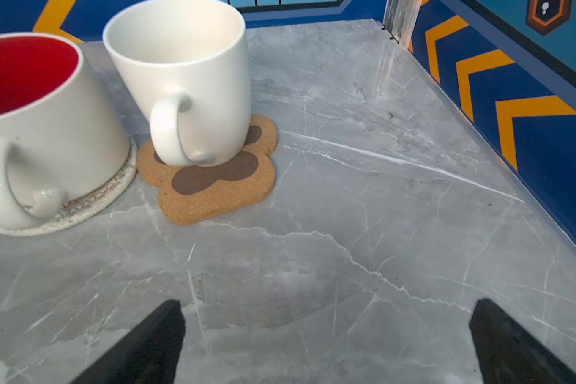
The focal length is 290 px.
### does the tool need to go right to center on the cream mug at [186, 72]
no

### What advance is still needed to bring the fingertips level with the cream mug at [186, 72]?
10.0cm

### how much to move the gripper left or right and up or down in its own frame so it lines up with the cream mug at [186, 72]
left 7.9cm; up 5.2cm

